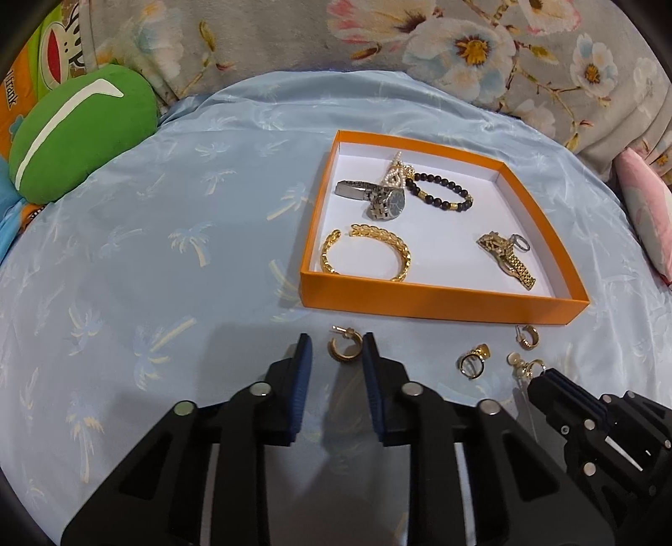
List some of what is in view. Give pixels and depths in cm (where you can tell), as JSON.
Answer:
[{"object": "orange tray", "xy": [441, 303], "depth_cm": 13.0}, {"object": "gold bangle", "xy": [366, 252]}, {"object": "blue sheet", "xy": [168, 252], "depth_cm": 16.7}]

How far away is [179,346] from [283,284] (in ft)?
0.24

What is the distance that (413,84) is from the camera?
315 mm

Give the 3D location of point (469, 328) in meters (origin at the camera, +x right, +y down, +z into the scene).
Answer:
(0.082, 0.034, 0.141)

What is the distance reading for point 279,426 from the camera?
0.06 meters

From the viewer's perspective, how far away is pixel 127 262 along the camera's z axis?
15.7 centimetres

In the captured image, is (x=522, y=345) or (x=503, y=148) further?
(x=503, y=148)

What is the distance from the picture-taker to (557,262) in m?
0.16

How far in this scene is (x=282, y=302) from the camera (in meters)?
0.15

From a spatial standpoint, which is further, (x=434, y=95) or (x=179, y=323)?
(x=434, y=95)

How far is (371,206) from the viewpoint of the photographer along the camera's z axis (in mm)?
195

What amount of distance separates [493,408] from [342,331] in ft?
0.29

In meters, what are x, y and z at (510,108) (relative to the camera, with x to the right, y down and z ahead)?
(0.377, -0.355, 0.373)

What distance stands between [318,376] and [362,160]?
230 millimetres

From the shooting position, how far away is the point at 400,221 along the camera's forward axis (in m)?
0.20

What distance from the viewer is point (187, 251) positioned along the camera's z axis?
0.555 ft

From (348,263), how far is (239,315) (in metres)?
0.08

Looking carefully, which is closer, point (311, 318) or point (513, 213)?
point (311, 318)
